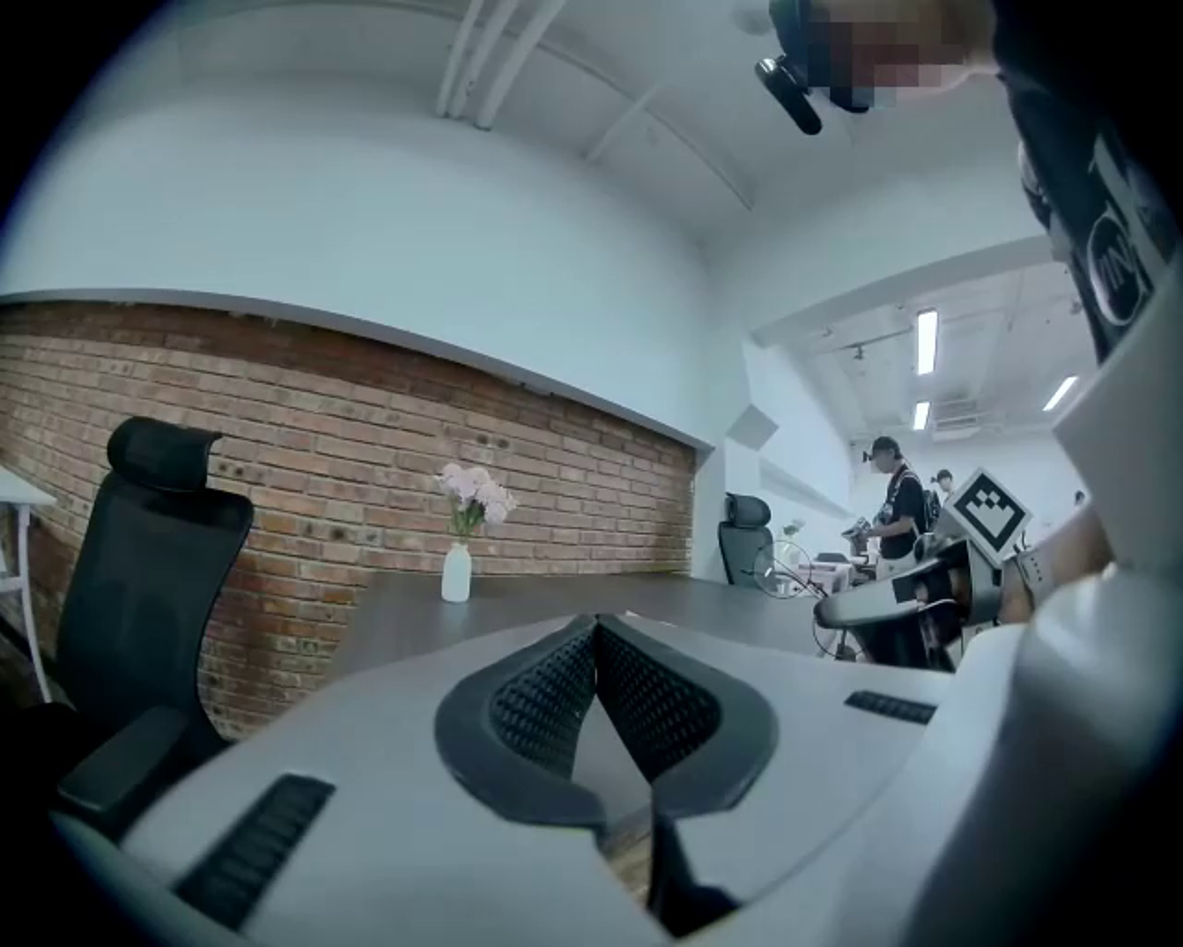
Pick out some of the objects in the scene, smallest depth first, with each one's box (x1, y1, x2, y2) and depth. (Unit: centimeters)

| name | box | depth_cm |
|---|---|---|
| pink flower | [436, 464, 477, 505] | 53.3 |
| pink flower | [475, 479, 508, 507] | 54.2 |
| white vase | [442, 542, 471, 603] | 56.7 |
| black office chair | [717, 494, 773, 588] | 123.1 |

